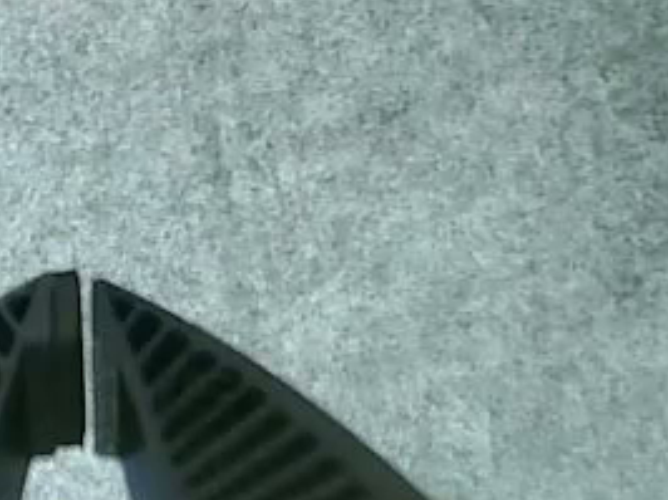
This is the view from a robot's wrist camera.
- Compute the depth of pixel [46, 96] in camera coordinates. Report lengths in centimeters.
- Depth: 25 cm.
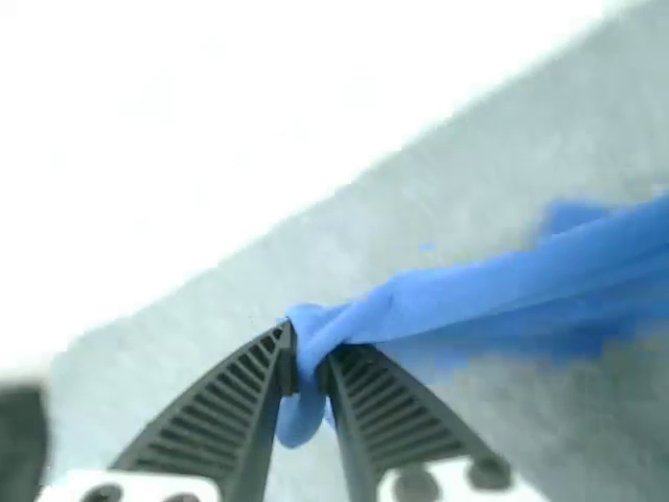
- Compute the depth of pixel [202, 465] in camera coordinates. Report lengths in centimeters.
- Depth: 8 cm.
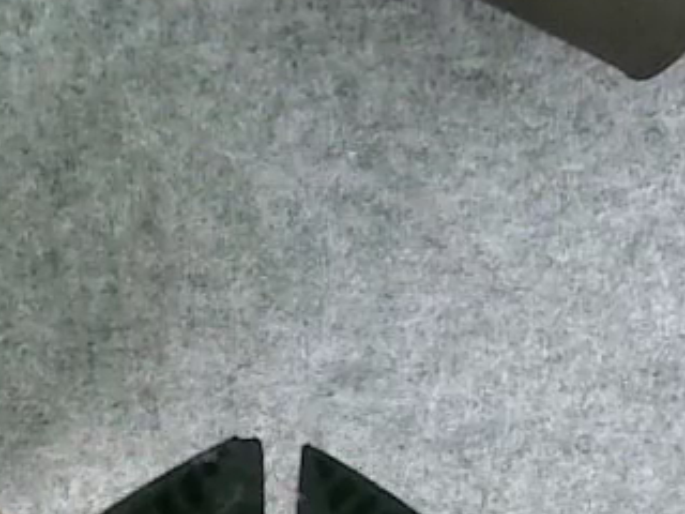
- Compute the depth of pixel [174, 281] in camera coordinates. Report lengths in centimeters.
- Depth: 23 cm.
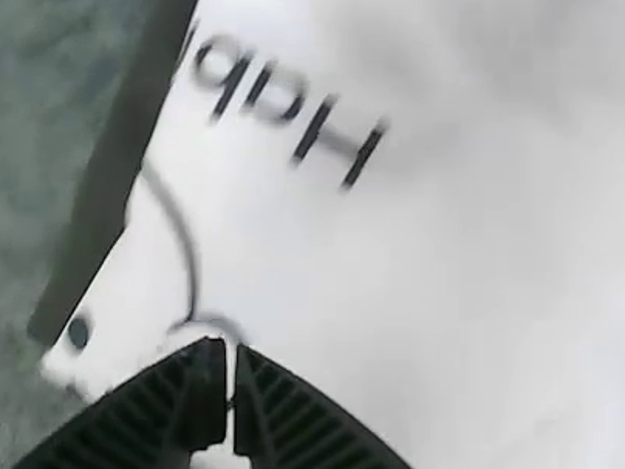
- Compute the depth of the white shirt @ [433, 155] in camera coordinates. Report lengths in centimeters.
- Depth: 17 cm.
